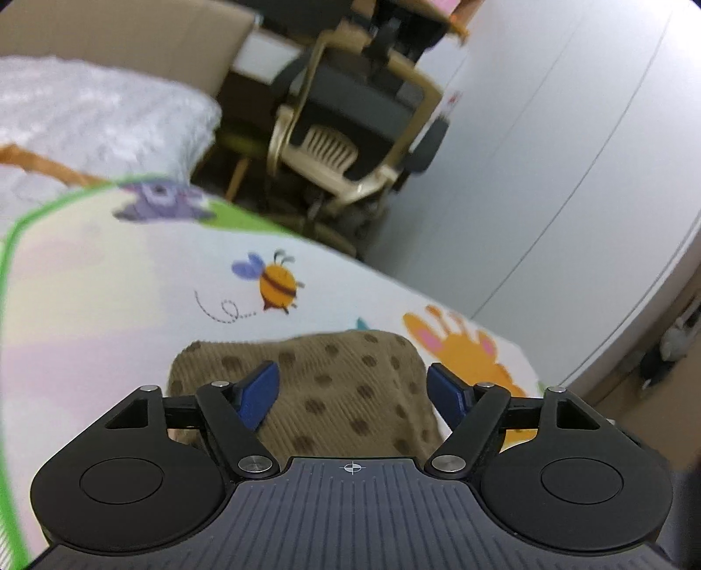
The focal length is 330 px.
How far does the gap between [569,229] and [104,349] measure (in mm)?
1058

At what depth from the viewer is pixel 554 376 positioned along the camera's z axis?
78.2 centimetres

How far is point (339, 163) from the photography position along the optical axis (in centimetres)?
106.5

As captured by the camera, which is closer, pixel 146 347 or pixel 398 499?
pixel 398 499

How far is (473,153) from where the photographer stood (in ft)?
3.906

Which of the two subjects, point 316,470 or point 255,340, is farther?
point 255,340

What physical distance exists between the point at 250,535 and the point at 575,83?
1338mm

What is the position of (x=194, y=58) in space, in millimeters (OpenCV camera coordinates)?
(-533, -766, 795)

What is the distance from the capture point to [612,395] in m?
0.983

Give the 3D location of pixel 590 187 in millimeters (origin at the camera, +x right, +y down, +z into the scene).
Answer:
(713, -301, 758)

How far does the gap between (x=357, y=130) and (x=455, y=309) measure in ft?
2.431

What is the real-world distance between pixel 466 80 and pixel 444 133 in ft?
1.931

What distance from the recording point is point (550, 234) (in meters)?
0.867

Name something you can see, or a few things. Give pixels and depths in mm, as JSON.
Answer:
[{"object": "purple animal", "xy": [162, 201], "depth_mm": 299}, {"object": "chair", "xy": [351, 127], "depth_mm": 1078}, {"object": "orange-and-black striped bee", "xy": [276, 285], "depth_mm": 294}]

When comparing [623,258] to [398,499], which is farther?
[623,258]

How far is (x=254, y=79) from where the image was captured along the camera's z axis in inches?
41.20

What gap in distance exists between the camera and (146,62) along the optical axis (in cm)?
72.3

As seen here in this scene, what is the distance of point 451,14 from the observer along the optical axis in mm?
1259
